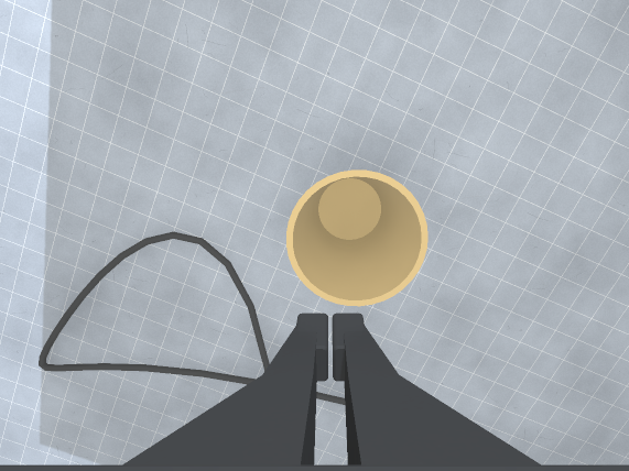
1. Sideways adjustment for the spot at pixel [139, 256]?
Maybe 12.7 centimetres to the left.
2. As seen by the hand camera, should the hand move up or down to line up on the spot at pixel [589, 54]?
Move the hand up.
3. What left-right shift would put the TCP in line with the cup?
Something like 1.8 centimetres to the right.
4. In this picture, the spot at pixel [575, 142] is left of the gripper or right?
Going by the photo, right.
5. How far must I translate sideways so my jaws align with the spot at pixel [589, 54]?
Roughly 15.0 centimetres to the right.
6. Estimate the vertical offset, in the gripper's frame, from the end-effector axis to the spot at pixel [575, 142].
Go 3.4 centimetres up.
